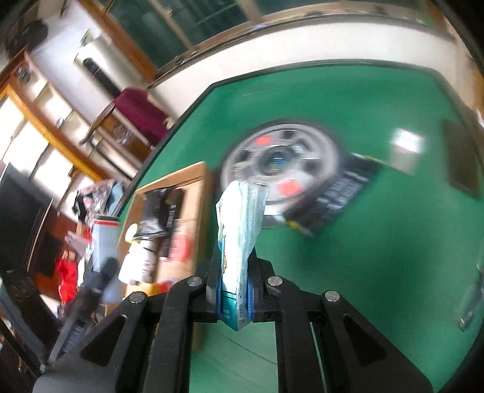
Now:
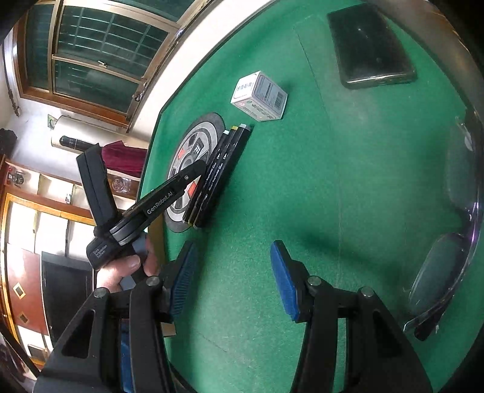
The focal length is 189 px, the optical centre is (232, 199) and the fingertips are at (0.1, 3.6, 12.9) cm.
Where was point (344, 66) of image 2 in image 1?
[451, 171]
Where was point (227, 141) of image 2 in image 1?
[359, 165]
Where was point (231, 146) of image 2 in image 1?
[366, 172]
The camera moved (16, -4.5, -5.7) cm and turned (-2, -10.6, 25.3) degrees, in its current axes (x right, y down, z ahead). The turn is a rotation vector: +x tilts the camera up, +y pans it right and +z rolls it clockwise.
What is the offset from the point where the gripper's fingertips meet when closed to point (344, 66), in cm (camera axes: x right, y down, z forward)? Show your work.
Match in image 1: (451, 171)
Lens distortion: too large to triangulate
Depth by eye ≈ 11.0 cm
Right of the camera ≈ 9.6 cm
Down from the camera ≈ -11.5 cm
From the fingertips = (right, down, depth) − fingertips = (9.6, -11.5, 11.0) − (0.1, 3.6, 12.9) = (9.5, -15.1, -1.9) cm
Between the fingers? no
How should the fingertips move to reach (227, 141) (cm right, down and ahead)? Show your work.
Match in image 1: (359, 165)
Lens distortion: too large to triangulate
Depth by eye ≈ 21.2 cm
Right of the camera ≈ -0.6 cm
Down from the camera ≈ -6.7 cm
From the fingertips = (right, down, depth) − fingertips = (-0.6, -6.7, 21.2) − (0.1, 3.6, 12.9) = (-0.7, -10.3, 8.3) cm
Between the fingers? no
